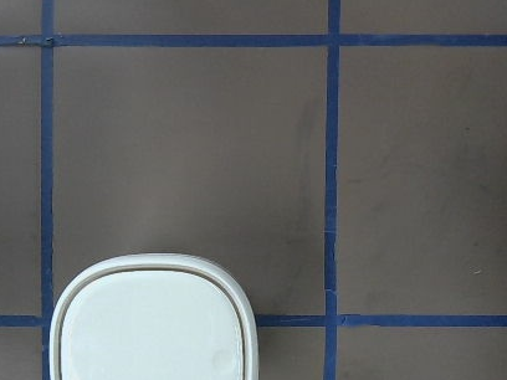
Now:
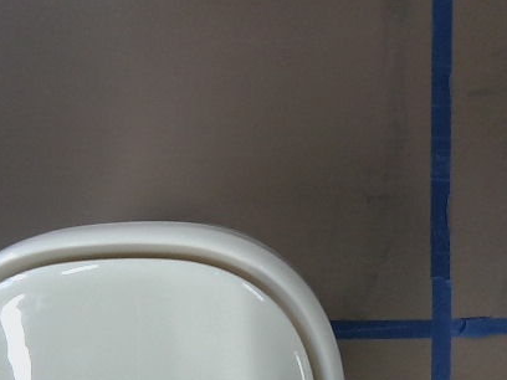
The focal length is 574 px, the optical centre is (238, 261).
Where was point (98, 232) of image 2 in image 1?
[142, 259]
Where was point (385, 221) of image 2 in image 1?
[298, 255]
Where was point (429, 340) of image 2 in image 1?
[323, 328]
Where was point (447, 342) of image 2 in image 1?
[334, 329]
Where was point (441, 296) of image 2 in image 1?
[331, 301]
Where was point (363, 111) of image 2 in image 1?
[285, 189]
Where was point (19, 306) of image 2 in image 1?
[103, 293]
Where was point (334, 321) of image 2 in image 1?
[266, 315]
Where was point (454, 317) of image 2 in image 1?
[338, 313]
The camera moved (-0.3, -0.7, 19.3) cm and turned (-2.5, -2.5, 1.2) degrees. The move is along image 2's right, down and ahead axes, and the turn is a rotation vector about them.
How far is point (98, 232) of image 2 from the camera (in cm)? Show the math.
Match in image 1: (142, 259)
Lens distortion: small
With the camera's turn undone = (142, 259) rotated by (2.5, 2.5, -1.2) degrees = (167, 236)
Shift in x = 167 - 98 = 69 px
Pixels from centre = 167 - 238 = -71 px
Depth = (focal length × move right - pixels from centre × move ahead) / shift = (574 × (-0.3) - (-71) × 19.3) / 69 = (-172.2 - (-1370.3)) / 69 = 1198.1 / 69 = 17.4 cm
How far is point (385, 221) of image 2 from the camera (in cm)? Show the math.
Match in image 1: (298, 255)
Lens distortion: small
With the camera's turn undone = (298, 255) rotated by (2.5, 2.5, -1.2) degrees = (323, 228)
Shift in x = 323 - 385 = -62 px
Pixels from centre = 323 - 238 = 85 px
Depth = (focal length × move right - pixels from centre × move ahead) / shift = (574 × (-0.3) - 85 × 19.3) / (-62) = (-172.2 - 1640.5) / (-62) = -1812.7 / (-62) = 29.2 cm
